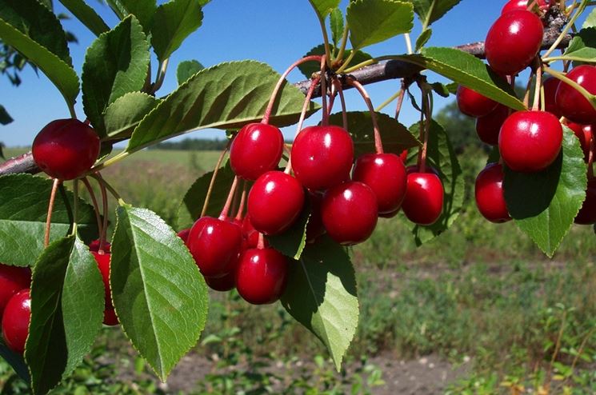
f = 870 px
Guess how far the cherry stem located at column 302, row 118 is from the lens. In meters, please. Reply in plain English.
The camera is separated from the cherry stem located at column 302, row 118 by 0.250 m.
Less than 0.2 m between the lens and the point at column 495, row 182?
Nope
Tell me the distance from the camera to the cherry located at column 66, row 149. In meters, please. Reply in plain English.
From the viewpoint of this photo, the cherry located at column 66, row 149 is 0.243 m away.
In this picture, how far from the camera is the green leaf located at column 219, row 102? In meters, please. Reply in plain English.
In camera coordinates, the green leaf located at column 219, row 102 has a depth of 0.253 m.
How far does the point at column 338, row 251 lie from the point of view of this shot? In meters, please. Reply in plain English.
Relative to the camera, the point at column 338, row 251 sits at a depth of 0.268 m.
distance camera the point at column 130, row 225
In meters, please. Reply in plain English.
The point at column 130, row 225 sits 0.243 m from the camera.
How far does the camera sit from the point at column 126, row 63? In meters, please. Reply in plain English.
As far as I can tell, the point at column 126, row 63 is 0.256 m from the camera.
